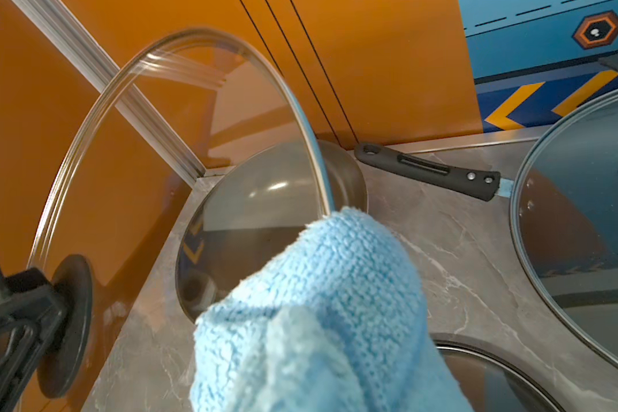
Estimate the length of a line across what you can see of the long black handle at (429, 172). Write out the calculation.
Physical span ≈ 16.5 cm
Edge pixels: (354, 155), (498, 188)
Span in pixels = √((498 - 354)² + (188 - 155)²) = 148 px
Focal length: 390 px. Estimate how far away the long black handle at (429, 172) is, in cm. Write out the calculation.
Depth = focal length · physical span / span in pixels = 390 · 16.5 / 148 = 43.5 cm
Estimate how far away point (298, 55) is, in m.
0.601
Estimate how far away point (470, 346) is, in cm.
41.6
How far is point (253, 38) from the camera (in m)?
0.602
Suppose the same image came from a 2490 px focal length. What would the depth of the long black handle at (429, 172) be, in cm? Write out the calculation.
Depth = focal length · physical span / span in pixels = 2490 · 16.5 / 148 = 277.6 cm
